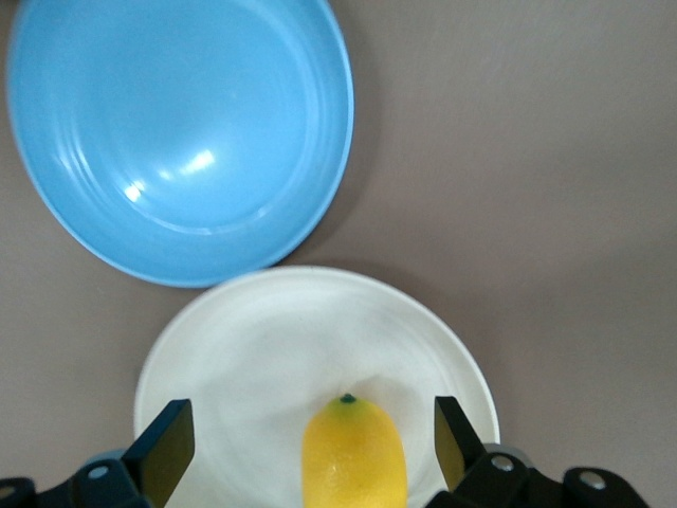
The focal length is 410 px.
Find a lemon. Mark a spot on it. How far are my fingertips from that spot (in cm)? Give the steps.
Where the fingertips would meet: pixel (314, 404), depth ~ 16.4 cm
Lemon: pixel (353, 457), depth ~ 20.0 cm
Forward = object depth - fingertip depth = 20.0 - 16.4 = 3.6 cm
Right of the fingertips ~ 1.7 cm
Down from the fingertips ~ 3.9 cm
Total distance = sqrt(forward**2 + right**2 + down**2) = sqrt(3.6**2 + 1.7**2 + 3.9**2) = 5.6 cm
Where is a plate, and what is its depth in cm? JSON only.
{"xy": [254, 349], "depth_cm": 25.4}
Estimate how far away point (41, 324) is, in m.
0.28
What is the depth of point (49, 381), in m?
0.29
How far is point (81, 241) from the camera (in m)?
0.23
